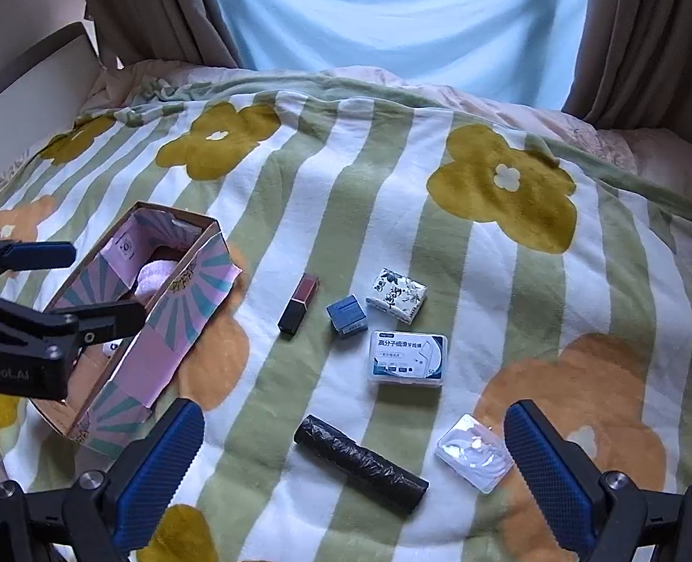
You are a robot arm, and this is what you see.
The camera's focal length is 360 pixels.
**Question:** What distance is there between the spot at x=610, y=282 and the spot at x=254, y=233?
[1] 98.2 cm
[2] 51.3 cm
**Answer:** [2] 51.3 cm

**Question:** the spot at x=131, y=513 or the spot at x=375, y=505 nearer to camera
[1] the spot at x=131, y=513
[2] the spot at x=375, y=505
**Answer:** [1] the spot at x=131, y=513

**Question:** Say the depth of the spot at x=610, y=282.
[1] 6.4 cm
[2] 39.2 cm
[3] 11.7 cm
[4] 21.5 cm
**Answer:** [2] 39.2 cm

